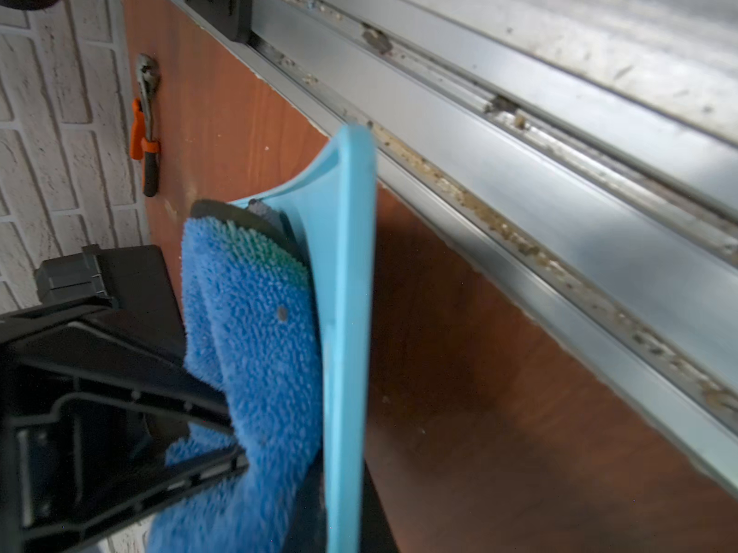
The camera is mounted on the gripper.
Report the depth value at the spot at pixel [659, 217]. Approximately 3.5 in
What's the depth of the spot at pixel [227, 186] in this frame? Approximately 11.2 in
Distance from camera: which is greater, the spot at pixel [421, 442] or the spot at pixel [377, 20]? The spot at pixel [421, 442]
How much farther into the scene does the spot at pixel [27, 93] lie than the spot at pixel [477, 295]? Approximately 10.9 in
